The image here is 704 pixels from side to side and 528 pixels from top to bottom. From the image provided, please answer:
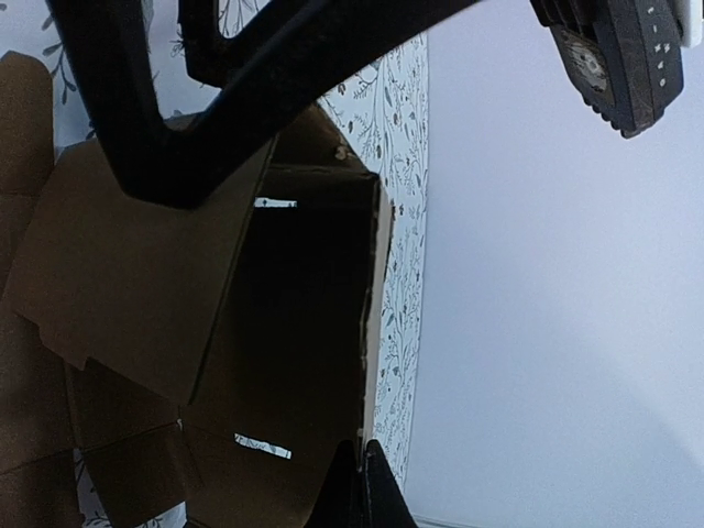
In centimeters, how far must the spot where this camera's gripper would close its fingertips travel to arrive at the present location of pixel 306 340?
5.5

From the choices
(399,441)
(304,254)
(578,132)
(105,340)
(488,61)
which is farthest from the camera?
(399,441)

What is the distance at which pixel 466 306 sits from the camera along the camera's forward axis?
608 mm

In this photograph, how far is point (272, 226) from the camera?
0.14m

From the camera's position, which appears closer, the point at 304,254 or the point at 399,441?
the point at 304,254

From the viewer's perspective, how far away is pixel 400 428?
23.20 inches

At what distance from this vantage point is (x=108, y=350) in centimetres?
6.6

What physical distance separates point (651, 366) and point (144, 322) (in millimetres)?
706

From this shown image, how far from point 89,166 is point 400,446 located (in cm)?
65.3

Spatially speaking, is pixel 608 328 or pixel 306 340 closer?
pixel 306 340

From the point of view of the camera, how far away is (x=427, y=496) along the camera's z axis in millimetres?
676

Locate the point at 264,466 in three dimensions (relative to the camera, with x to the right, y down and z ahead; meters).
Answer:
(-0.040, 0.093, 0.150)

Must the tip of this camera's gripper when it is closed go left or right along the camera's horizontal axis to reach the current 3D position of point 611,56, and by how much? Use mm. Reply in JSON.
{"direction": "right", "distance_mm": 59}

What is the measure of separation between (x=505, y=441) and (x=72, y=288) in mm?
711

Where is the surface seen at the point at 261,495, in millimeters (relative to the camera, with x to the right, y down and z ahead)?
(-44, 110, 150)

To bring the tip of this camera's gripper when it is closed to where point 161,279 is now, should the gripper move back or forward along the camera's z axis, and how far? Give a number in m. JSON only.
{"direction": "back", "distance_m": 0.025}

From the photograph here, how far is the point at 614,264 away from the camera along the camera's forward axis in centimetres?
49.9

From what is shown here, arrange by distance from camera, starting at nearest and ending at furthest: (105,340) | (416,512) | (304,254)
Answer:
(105,340) < (304,254) < (416,512)

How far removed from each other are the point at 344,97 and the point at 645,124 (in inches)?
10.78

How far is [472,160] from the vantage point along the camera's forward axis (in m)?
0.58

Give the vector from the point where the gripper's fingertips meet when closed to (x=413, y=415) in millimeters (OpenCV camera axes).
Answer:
(112, 238, 572)

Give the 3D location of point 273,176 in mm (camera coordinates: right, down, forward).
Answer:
(-25, -26, 111)

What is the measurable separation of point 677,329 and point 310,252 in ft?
2.14

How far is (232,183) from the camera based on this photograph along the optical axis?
7.0 centimetres

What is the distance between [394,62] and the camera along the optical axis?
1.381ft

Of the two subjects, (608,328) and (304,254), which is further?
(608,328)

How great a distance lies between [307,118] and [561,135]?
22.52 inches
